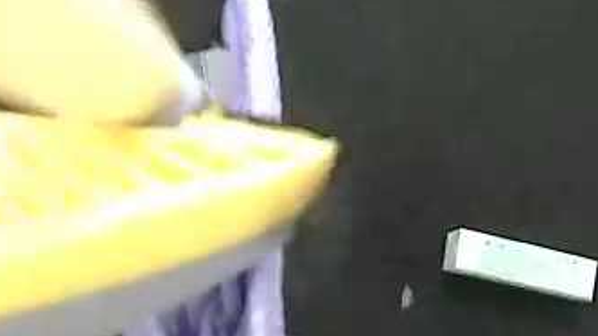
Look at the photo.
Measure the width of the white eraser near 476,254 from the image.
19 mm.
Give me a length estimate for the white eraser near 476,254.
63 mm.
Tell me the distance from the viewpoint to the white eraser near 476,254.
324 mm.
